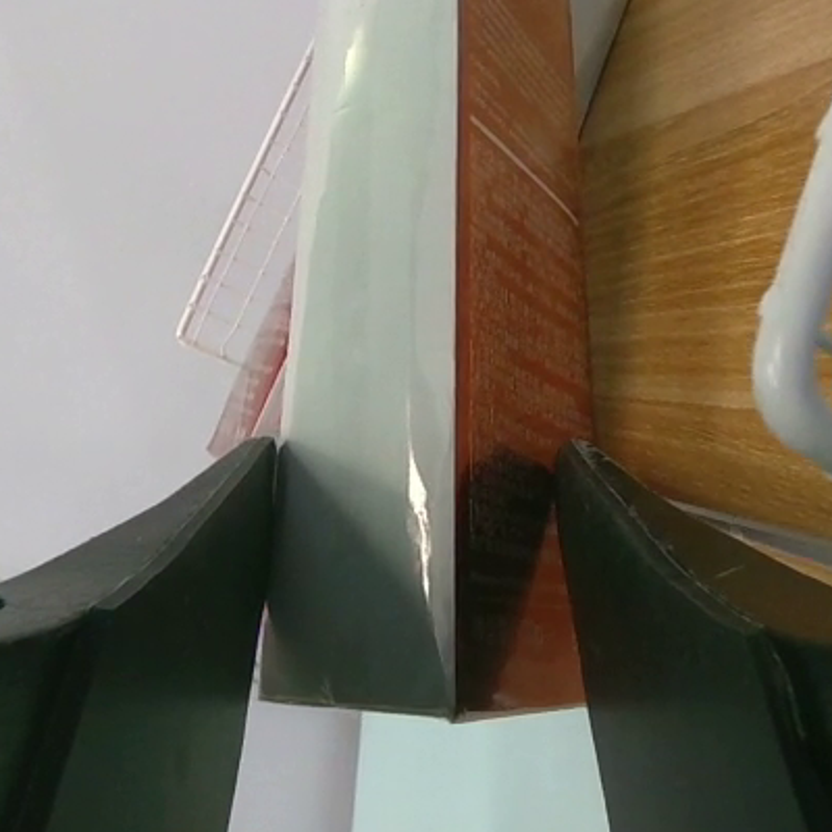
Please estimate the fingertips' distance from the dark red carton @ (508, 275). No need to be exact. Reply in plain English.
Answer:
That's about 0.04 m.
